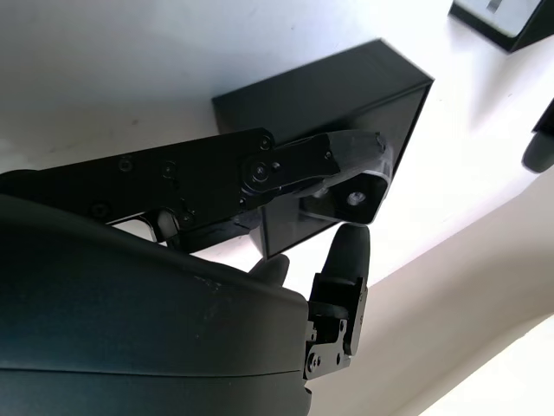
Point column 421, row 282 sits 68.4 cm from the camera.
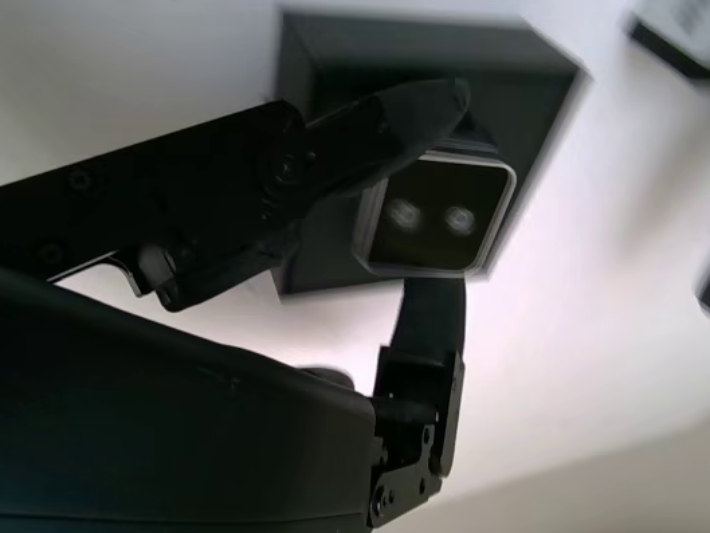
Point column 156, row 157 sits 7.9 cm from the camera.
